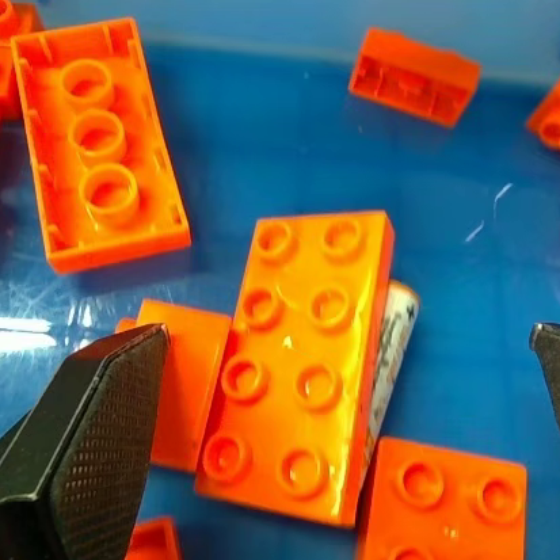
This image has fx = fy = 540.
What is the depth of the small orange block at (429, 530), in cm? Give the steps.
True size ≈ 3.0 cm
Endpoints: (363, 518), (524, 549)
Apparent size = √((524 − 363)² + (549 − 518)²) = 164 px
Depth = focal length × true size / apparent size = 540 × 3.0 / 164 = 9.9 cm
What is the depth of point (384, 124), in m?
0.15
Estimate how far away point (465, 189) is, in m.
0.14
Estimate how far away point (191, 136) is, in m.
0.14
